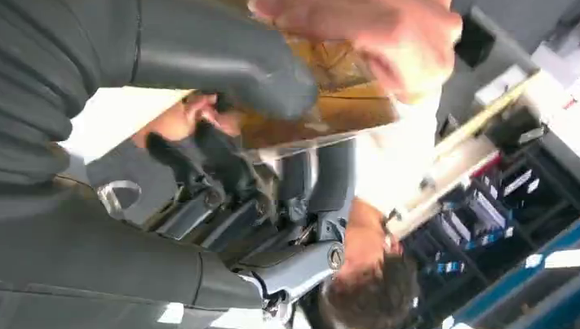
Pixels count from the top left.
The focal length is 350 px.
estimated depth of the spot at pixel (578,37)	13 feet.
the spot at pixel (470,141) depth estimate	9 feet.
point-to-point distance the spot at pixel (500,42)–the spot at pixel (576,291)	8 feet.
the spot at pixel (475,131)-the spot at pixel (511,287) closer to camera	The spot at pixel (475,131).
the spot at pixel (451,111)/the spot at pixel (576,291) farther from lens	The spot at pixel (576,291).
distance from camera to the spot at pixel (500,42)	8 feet.
